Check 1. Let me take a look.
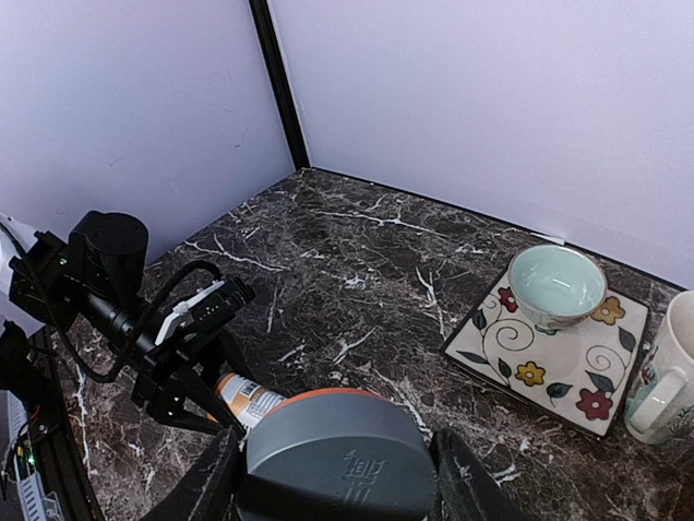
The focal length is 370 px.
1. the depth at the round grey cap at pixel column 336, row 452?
7.2 cm.
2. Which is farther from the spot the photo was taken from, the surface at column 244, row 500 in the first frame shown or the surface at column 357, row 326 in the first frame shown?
The surface at column 357, row 326 in the first frame shown.
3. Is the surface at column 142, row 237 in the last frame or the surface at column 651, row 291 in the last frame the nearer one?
The surface at column 142, row 237 in the last frame.
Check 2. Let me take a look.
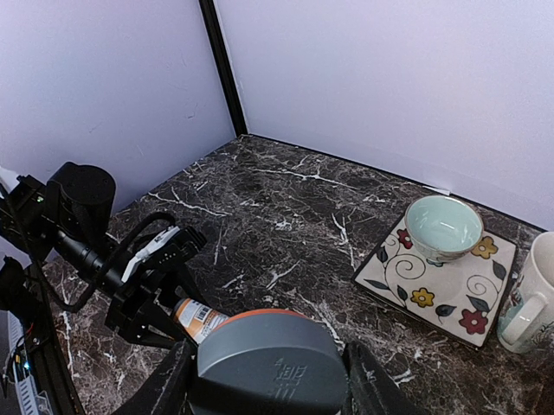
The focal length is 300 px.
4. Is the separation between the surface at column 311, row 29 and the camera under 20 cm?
No.
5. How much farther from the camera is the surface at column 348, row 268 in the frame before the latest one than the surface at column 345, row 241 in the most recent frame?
9.3 cm.
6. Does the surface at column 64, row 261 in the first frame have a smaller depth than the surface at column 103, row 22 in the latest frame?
Yes.
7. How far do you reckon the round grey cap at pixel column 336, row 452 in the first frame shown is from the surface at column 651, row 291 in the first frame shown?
54.0 cm.
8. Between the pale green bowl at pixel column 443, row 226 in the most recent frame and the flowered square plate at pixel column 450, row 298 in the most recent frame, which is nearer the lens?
The flowered square plate.
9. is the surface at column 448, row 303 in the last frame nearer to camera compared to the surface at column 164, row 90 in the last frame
Yes.
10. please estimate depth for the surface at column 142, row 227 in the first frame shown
29.0 cm.
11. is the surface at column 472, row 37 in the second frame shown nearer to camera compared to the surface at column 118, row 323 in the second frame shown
No.
